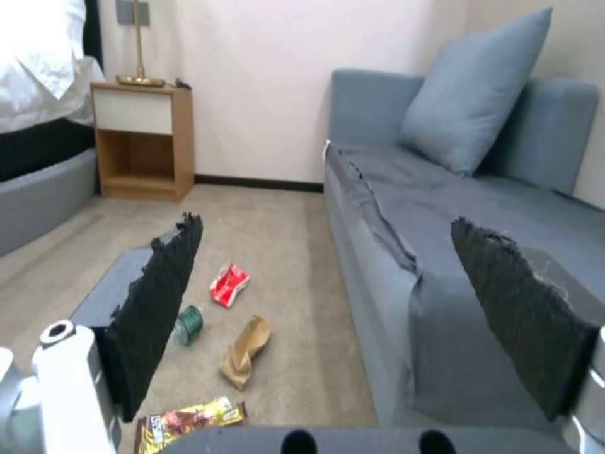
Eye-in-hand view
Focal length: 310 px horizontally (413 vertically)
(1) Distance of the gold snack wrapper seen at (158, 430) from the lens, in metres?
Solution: It's about 0.601 metres away.
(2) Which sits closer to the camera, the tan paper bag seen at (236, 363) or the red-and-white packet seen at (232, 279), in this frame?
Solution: The tan paper bag sits closer.
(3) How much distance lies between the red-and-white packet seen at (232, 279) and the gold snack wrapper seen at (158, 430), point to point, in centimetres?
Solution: It's about 46.5 centimetres.
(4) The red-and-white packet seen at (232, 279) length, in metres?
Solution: 0.143 metres.
